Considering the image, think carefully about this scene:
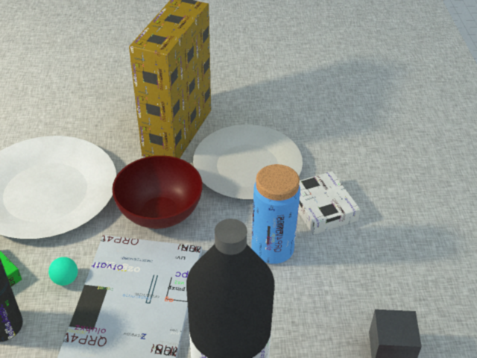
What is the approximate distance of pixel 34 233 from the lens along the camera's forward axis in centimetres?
99.9

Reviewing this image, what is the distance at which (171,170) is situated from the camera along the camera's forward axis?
1074mm

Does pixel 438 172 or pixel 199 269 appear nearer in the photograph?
pixel 199 269

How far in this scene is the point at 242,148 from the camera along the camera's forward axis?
3.798ft

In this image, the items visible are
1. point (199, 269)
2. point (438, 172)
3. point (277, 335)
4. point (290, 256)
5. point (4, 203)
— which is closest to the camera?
point (199, 269)

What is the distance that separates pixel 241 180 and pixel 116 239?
8.98 inches

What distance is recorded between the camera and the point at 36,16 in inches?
57.36

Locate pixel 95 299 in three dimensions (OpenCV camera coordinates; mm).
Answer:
(-195, 164, 924)

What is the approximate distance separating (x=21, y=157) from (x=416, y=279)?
657 millimetres

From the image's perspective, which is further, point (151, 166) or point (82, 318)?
point (151, 166)

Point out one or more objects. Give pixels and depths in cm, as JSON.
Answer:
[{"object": "plate", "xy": [242, 157], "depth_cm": 114.0}, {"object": "block", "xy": [394, 334], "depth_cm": 84.1}]

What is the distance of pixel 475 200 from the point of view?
108.1cm

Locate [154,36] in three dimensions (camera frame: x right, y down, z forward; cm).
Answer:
(-12.5, -21.2, 101.0)

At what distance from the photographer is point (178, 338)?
881mm

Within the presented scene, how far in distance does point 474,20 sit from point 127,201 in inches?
90.08

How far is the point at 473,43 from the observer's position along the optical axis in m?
2.751

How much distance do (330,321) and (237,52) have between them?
2.135ft

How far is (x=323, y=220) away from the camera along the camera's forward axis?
101.1 cm
